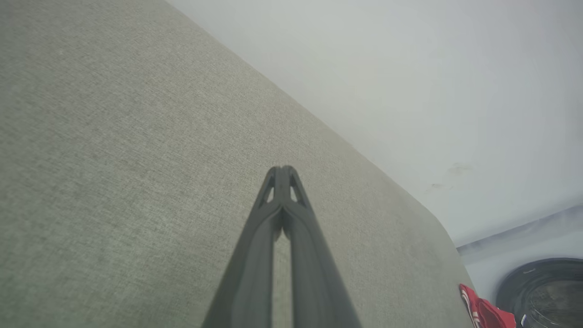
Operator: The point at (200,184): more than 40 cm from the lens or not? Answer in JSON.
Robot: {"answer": false}
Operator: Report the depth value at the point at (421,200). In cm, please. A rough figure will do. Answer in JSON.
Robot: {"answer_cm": 90}
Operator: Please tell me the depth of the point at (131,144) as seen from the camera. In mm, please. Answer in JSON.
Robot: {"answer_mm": 179}
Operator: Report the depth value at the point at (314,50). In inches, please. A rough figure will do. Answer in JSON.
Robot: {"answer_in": 23}
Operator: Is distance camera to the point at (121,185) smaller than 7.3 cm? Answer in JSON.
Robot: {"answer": false}
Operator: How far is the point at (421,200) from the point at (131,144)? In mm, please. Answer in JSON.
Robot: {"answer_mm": 1003}
